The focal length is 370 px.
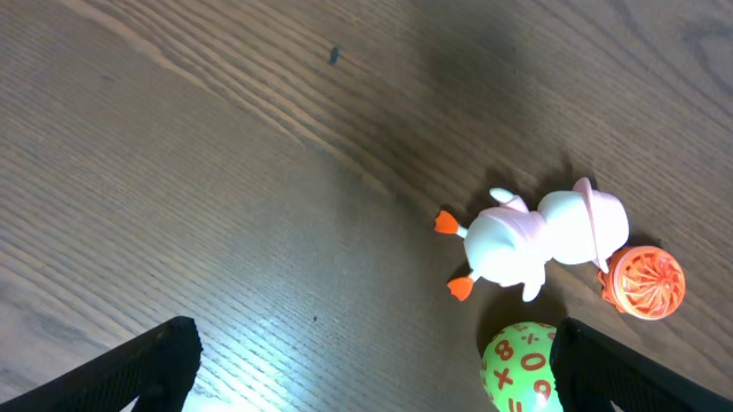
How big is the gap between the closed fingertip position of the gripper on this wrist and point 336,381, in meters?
0.191

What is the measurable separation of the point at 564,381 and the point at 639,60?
1.054ft

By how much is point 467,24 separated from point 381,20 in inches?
2.71

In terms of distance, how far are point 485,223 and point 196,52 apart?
9.60 inches

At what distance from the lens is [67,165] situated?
0.261 metres

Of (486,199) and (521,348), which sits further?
(486,199)

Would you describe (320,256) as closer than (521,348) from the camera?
No

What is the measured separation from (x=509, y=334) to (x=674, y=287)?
5.16 inches

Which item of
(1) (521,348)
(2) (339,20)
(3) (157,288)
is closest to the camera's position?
(1) (521,348)

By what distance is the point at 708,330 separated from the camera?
28.7cm

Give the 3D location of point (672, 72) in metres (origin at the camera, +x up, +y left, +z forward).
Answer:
(0.111, -0.252, 0.305)

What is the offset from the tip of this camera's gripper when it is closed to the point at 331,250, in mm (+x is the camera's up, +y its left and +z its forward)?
(2, 26, 175)

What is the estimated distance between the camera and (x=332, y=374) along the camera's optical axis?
263 mm

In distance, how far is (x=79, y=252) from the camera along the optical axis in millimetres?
257

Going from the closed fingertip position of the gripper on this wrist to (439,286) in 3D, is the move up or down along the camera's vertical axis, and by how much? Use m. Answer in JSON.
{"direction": "down", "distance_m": 0.025}

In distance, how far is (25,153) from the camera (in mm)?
260

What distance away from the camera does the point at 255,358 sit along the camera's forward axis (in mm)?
260

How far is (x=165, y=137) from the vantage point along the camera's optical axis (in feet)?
0.881

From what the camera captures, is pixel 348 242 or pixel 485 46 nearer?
pixel 348 242

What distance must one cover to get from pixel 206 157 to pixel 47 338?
16.2cm

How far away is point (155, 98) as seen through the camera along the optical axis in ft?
0.887

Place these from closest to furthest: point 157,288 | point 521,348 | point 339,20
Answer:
point 521,348 → point 157,288 → point 339,20

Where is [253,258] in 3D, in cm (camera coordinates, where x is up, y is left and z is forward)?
(-3.7, 8.2, 26.6)

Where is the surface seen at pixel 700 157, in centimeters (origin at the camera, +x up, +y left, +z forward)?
(4.0, -27.1, 30.0)

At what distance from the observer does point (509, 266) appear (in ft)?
0.788

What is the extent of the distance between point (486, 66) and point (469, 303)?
18.4 cm

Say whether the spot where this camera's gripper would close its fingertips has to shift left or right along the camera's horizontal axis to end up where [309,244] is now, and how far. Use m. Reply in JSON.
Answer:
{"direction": "left", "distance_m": 0.042}
